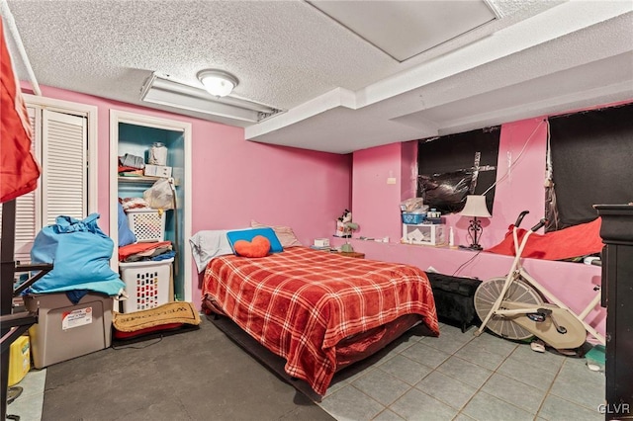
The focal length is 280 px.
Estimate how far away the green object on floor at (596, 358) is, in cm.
224.8
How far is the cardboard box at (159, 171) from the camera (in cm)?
336.7
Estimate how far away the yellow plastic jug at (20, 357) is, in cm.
193.3
